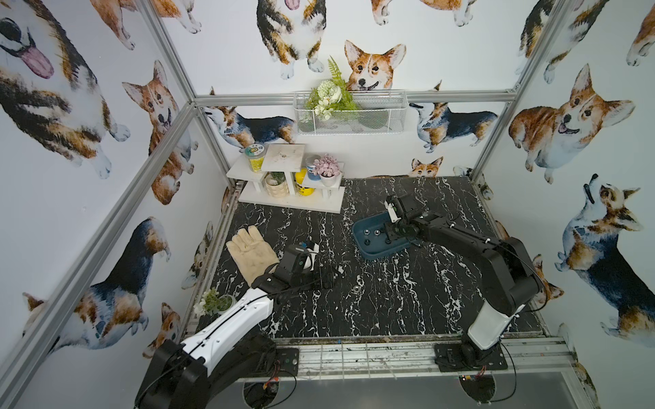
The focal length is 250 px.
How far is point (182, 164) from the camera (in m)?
0.878
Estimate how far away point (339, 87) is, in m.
0.789
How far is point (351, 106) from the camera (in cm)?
83.6
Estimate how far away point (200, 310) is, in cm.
73.1
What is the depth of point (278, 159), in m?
0.996
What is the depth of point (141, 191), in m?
0.660
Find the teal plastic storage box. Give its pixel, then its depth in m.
(371, 237), 1.030 m
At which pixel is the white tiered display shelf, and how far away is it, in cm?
(283, 182), 110.8 cm
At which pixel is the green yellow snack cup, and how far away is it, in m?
(256, 152), 0.994 m
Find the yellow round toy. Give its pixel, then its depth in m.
(300, 176), 1.071 m
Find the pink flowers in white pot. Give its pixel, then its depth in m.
(327, 167), 0.915 m
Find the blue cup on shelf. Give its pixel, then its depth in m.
(310, 159), 0.985 m
